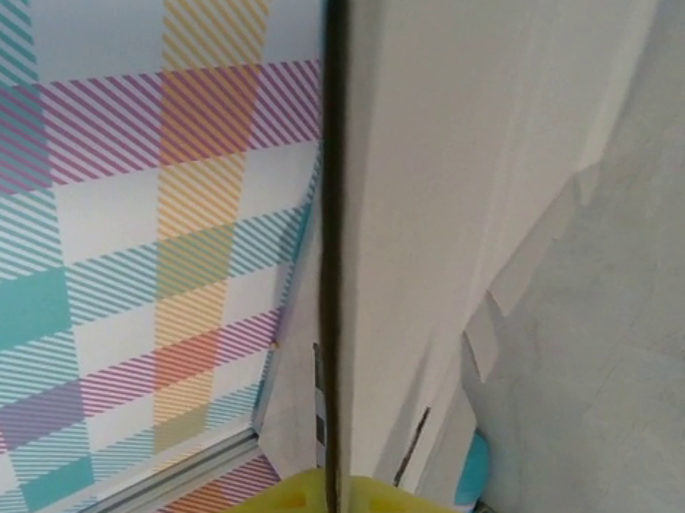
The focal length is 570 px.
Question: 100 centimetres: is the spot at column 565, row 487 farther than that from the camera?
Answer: No.

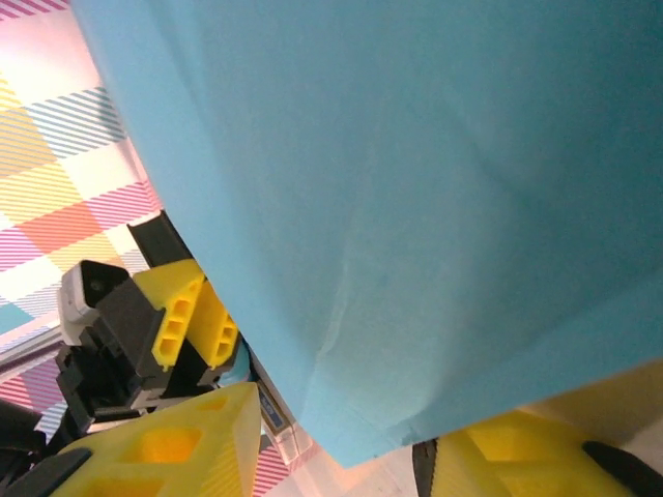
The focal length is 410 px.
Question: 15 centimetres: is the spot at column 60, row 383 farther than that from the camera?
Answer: Yes.

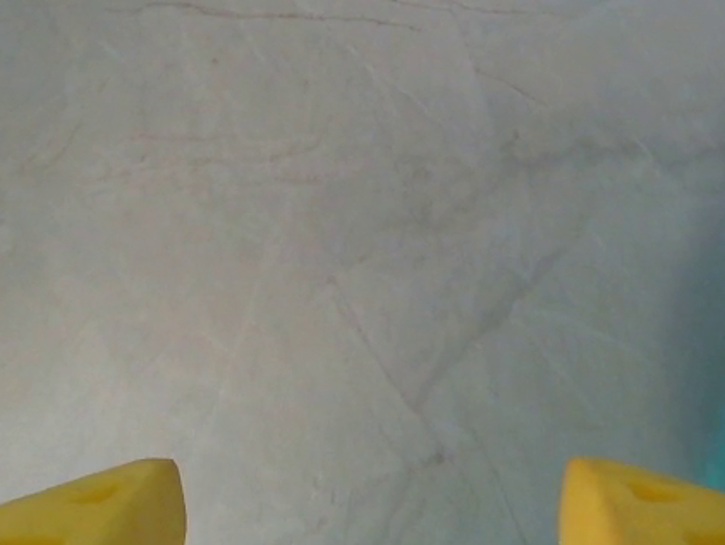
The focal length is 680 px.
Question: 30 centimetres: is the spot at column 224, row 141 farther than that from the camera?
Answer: No.

